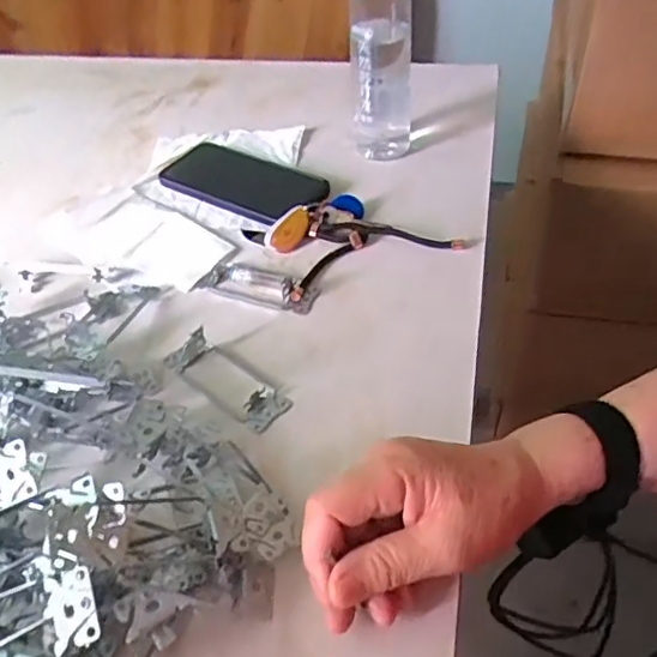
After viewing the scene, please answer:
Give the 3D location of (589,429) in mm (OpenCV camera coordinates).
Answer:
(143, 55, 367)

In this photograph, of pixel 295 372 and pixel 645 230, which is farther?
pixel 645 230

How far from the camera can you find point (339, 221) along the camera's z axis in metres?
0.583

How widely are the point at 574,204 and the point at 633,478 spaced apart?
0.432 metres

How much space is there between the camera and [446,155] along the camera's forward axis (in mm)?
676

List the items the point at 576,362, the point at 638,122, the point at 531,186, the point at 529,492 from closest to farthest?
the point at 529,492, the point at 638,122, the point at 576,362, the point at 531,186

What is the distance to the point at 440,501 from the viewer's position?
339 millimetres

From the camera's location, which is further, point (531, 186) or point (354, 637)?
point (531, 186)

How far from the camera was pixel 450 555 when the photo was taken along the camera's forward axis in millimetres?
328

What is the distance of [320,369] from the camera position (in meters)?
0.485

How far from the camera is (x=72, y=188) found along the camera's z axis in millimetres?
678

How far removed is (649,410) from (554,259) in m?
0.456

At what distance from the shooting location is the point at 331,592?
12.77 inches

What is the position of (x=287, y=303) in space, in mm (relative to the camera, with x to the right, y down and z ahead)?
(-33, -20, 532)

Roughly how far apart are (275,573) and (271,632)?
0.103 feet

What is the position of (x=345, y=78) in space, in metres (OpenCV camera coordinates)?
(0.018, -0.261, 0.700)

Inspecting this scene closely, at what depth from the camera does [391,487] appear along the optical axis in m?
0.338

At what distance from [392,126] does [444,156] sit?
0.060 m

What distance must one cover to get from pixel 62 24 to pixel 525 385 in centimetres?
114.1

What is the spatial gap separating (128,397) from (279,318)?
0.458ft

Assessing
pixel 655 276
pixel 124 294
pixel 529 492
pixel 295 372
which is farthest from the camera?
pixel 655 276

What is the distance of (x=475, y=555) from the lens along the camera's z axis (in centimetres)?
33.1

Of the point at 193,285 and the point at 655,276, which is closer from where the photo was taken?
the point at 193,285
